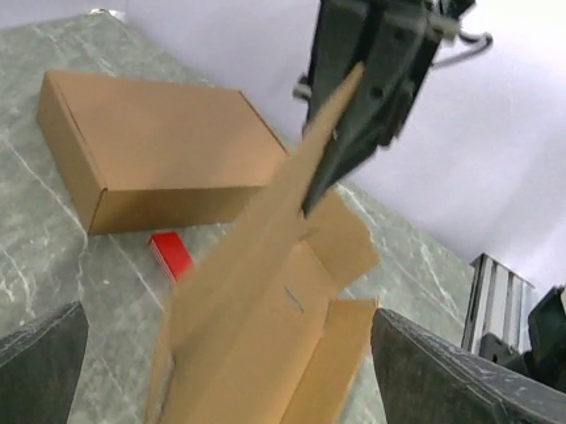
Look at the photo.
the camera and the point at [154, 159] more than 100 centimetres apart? No
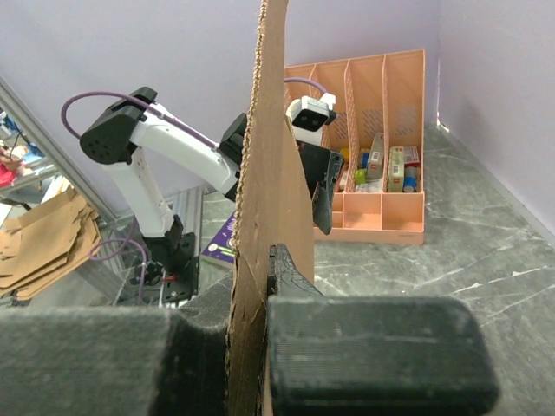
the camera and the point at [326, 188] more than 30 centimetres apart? Yes
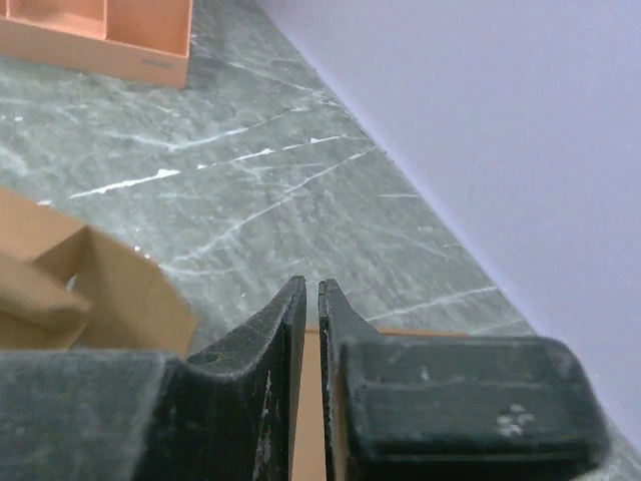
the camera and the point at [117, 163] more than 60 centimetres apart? No
